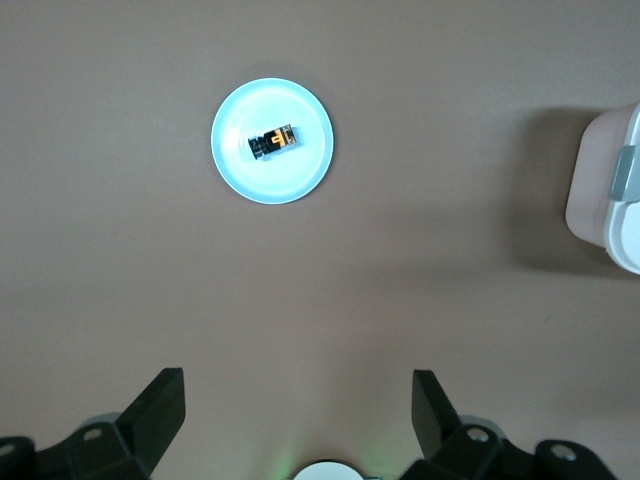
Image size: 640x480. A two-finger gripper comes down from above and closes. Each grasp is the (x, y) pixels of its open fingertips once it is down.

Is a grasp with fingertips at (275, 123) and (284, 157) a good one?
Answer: Yes

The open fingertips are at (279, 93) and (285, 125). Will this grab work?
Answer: No

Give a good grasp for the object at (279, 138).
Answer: [[268, 126], [280, 157]]

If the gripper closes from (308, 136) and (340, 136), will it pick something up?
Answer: Yes

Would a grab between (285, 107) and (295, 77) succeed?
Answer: Yes

